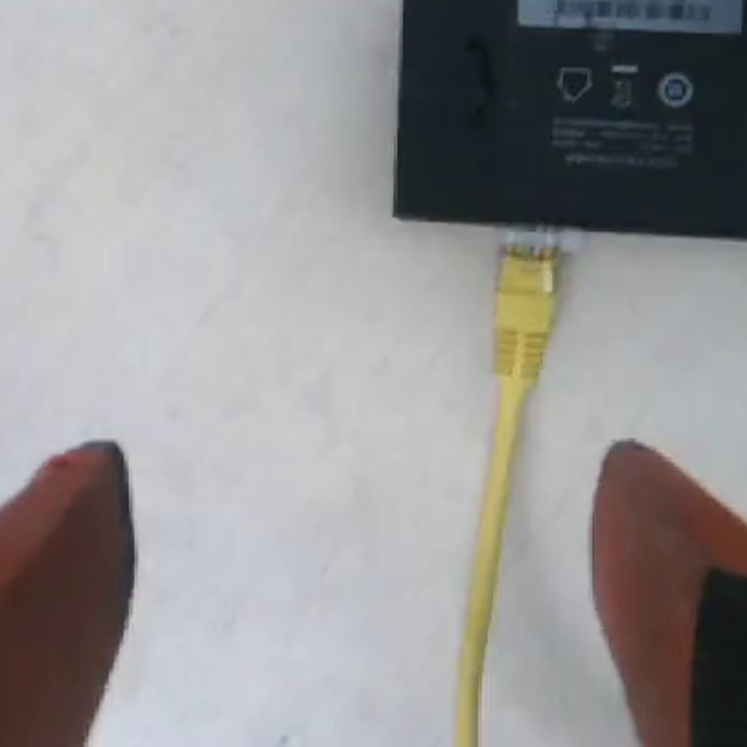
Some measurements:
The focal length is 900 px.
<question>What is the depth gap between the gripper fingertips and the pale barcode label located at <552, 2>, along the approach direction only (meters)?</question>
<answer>0.065 m.</answer>
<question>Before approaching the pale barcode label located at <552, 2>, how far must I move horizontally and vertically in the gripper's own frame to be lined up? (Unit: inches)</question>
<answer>1.3 in to the right, 2.3 in up.</answer>
